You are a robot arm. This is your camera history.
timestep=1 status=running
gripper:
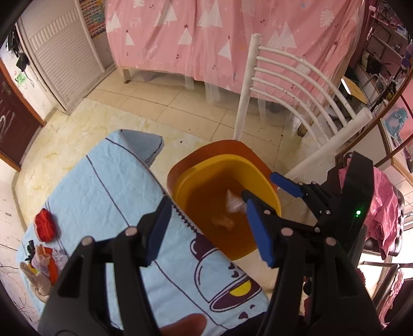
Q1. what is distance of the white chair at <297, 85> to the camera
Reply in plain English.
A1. The camera sees the white chair at <297, 85> at a depth of 0.330 m.

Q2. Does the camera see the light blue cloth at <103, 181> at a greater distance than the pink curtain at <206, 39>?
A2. No.

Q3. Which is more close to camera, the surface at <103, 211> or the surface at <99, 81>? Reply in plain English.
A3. Of the surface at <103, 211> and the surface at <99, 81>, the shallower in depth is the surface at <103, 211>.

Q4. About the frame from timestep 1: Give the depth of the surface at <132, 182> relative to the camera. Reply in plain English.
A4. Measured from the camera, the surface at <132, 182> is 0.230 m away.

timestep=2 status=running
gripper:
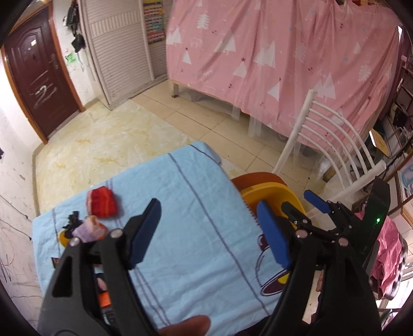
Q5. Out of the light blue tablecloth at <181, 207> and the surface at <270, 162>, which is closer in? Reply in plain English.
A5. Between the light blue tablecloth at <181, 207> and the surface at <270, 162>, the lens is nearest to the light blue tablecloth at <181, 207>.

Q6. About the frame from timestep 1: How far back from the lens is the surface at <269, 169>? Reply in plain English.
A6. The surface at <269, 169> is at a depth of 0.597 m.

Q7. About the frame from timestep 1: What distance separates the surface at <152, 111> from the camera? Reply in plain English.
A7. The camera sees the surface at <152, 111> at a depth of 1.300 m.

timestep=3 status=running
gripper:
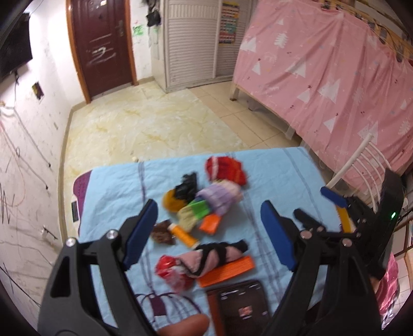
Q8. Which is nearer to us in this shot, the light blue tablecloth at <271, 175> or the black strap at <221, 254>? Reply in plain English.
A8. Measured from the camera, the closer of the light blue tablecloth at <271, 175> and the black strap at <221, 254> is the black strap.

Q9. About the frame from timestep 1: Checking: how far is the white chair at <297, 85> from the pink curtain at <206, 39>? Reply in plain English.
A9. As the crow flies, the white chair at <297, 85> to the pink curtain at <206, 39> is 0.878 m.

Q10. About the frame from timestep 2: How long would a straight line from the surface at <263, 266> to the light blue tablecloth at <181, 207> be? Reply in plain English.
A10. The distance of the surface at <263, 266> from the light blue tablecloth at <181, 207> is about 0.187 m.

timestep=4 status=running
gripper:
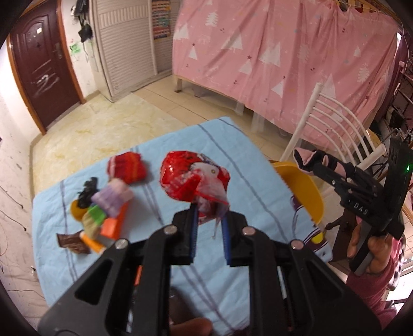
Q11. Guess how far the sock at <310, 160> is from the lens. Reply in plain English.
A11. The depth of the sock at <310, 160> is 0.190 m.

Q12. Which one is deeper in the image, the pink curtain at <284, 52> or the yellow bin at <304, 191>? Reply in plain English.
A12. Of the two, the yellow bin at <304, 191> and the pink curtain at <284, 52>, the farther is the pink curtain.

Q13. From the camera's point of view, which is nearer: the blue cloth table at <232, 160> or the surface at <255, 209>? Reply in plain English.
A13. Checking the blue cloth table at <232, 160> against the surface at <255, 209>, the one with less depth is the surface at <255, 209>.

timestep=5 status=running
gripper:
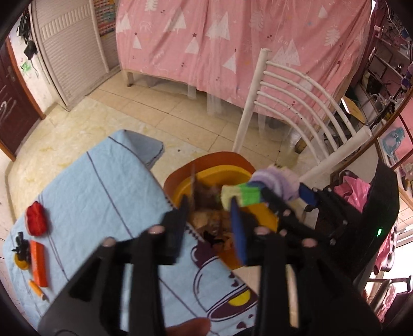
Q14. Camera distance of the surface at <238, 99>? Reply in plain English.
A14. In camera coordinates, the surface at <238, 99> has a depth of 1.100 m.

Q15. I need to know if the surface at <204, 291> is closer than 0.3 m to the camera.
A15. Yes.

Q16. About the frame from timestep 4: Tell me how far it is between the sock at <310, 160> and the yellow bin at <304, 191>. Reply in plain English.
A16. The sock at <310, 160> and the yellow bin at <304, 191> sit about 0.334 m from each other.

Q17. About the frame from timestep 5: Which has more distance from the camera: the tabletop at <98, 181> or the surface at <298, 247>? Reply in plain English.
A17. Of the two, the surface at <298, 247> and the tabletop at <98, 181>, the farther is the tabletop at <98, 181>.

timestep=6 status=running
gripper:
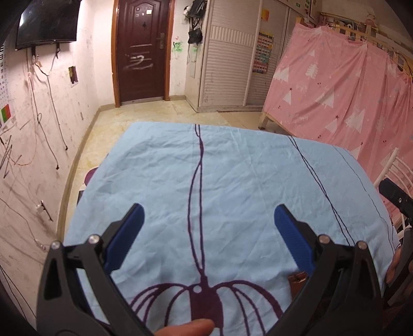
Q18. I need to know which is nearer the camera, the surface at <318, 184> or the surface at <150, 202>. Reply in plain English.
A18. Depth-wise, of the surface at <318, 184> and the surface at <150, 202>, the nearer is the surface at <150, 202>.

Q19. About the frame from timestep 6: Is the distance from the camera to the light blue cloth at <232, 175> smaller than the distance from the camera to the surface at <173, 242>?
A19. No.

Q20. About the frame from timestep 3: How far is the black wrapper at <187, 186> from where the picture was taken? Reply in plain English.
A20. The range from the camera to the black wrapper at <187, 186> is 0.274 m.

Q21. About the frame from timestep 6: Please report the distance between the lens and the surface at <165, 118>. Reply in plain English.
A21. The estimated depth of the surface at <165, 118> from the camera is 1.933 m.

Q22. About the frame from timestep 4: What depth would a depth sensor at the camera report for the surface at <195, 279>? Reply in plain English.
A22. In camera coordinates, the surface at <195, 279> has a depth of 0.180 m.

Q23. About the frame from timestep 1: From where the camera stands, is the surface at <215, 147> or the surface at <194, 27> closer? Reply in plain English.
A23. Looking at the surface at <215, 147> and the surface at <194, 27>, the camera sits closer to the surface at <215, 147>.

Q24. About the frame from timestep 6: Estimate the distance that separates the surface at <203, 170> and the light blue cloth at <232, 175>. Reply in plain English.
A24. The direct distance between the surface at <203, 170> and the light blue cloth at <232, 175> works out to 0.040 m.

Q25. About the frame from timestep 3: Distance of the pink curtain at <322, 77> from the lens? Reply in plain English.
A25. From where the picture was taken, the pink curtain at <322, 77> is about 0.940 m away.

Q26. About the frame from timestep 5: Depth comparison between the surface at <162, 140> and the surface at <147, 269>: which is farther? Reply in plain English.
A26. Between the surface at <162, 140> and the surface at <147, 269>, the object deeper in the scene is the surface at <162, 140>.

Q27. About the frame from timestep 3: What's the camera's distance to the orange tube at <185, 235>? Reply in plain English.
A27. Measured from the camera, the orange tube at <185, 235> is 0.241 m away.

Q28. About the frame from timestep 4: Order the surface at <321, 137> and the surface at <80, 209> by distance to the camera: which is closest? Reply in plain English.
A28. Checking the surface at <321, 137> against the surface at <80, 209>, the one with less depth is the surface at <80, 209>.

